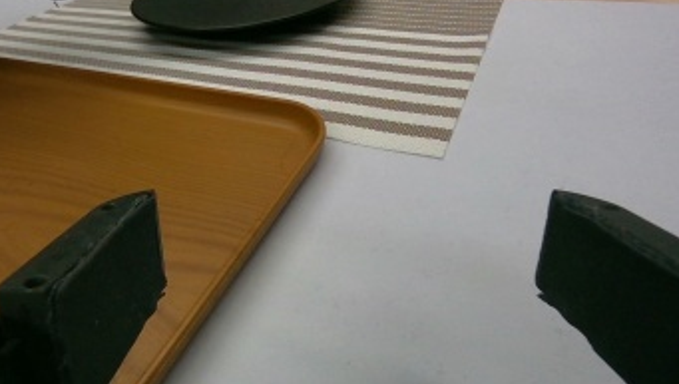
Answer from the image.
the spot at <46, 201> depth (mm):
197
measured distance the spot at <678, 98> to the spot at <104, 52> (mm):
392
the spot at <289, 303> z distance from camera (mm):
156
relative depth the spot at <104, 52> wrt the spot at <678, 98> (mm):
94
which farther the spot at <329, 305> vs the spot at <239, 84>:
spot at <239, 84>
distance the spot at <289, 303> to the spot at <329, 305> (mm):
14
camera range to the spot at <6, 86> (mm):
297
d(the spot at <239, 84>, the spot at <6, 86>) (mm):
178
